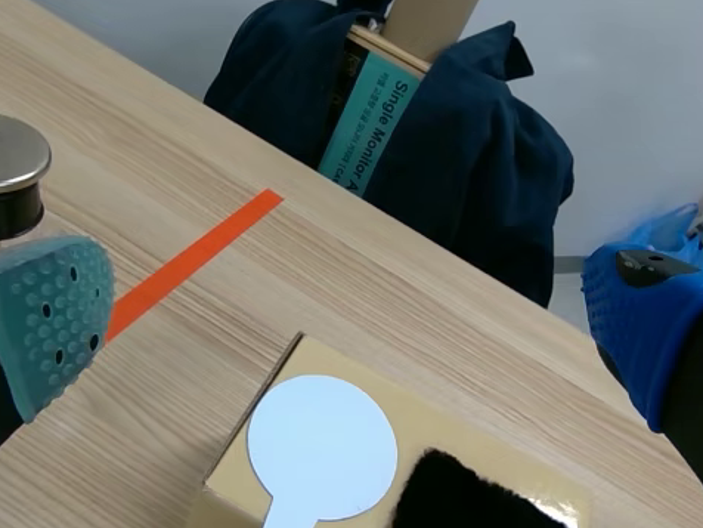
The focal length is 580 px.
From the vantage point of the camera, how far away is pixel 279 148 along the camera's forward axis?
2.067 feet

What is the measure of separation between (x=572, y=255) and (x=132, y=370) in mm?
1697

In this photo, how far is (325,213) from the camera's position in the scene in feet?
1.799

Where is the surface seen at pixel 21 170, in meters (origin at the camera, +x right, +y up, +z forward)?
(-0.143, 0.041, 0.261)

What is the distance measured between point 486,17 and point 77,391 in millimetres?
1023

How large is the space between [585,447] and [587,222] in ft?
4.651

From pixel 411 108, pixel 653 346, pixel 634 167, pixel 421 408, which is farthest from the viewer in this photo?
pixel 634 167

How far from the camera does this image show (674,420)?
88 millimetres

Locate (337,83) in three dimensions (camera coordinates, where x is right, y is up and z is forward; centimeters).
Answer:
(-1.4, 19.1, 61.1)

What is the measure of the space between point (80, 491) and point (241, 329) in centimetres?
14.5

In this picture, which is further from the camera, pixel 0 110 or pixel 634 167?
pixel 634 167

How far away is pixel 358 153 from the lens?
641mm

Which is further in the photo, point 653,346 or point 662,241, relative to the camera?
point 662,241

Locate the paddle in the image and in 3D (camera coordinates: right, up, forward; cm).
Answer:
[318, 451], at (-1.5, -8.5, 26.7)

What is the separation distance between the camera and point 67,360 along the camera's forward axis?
10.0cm

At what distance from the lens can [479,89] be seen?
0.581 m

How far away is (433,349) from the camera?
0.475 meters

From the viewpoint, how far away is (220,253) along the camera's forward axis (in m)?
0.475
